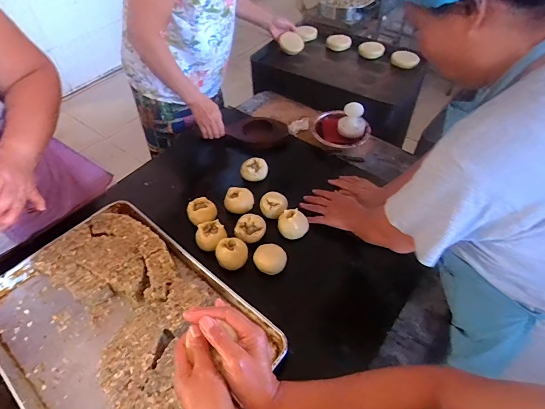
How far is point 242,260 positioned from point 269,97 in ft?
2.612

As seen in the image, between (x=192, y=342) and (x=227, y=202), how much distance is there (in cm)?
53.7

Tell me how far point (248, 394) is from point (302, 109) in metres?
1.095

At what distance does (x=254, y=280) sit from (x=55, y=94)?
60.1cm

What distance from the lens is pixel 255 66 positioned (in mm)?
1357

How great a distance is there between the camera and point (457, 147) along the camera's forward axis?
42.7cm

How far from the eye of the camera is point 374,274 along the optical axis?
82.9 centimetres

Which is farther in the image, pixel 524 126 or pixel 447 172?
pixel 447 172

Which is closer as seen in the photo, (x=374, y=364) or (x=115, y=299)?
(x=374, y=364)

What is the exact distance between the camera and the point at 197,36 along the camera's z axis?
3.324 ft

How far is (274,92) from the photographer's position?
4.550 feet

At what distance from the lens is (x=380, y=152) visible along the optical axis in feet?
3.702

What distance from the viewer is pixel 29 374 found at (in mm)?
696

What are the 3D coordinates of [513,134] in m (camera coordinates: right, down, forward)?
(0.275, -0.080, 0.398)

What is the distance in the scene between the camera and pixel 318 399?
39.5cm

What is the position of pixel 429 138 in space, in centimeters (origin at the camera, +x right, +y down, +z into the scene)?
(47.9, -20.2, 106.2)

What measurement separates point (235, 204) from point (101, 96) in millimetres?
1773

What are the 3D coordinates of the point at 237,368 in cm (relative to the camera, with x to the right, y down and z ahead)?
(-3.8, 18.0, 38.2)

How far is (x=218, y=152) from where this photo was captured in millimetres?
1208

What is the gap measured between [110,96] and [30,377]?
193.4 cm

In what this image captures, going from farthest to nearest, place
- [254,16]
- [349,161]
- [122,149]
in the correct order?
[122,149] > [254,16] > [349,161]

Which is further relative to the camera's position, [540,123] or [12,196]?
[12,196]

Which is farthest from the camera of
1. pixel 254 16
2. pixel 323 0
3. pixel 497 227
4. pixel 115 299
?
pixel 323 0
